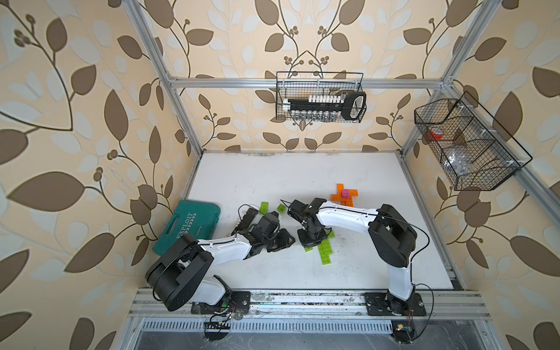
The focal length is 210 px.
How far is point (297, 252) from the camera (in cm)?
87.5
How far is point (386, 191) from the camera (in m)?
1.050
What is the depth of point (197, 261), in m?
0.451
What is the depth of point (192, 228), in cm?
88.7
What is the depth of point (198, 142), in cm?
121.5
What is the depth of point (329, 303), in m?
0.765
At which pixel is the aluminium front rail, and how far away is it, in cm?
(161, 304), 76.4 cm
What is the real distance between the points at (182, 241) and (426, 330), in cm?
81.0
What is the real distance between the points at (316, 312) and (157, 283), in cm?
54.5
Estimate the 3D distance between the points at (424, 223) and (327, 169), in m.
0.502
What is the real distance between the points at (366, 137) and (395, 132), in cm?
15.1
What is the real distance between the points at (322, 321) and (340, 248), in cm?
26.6
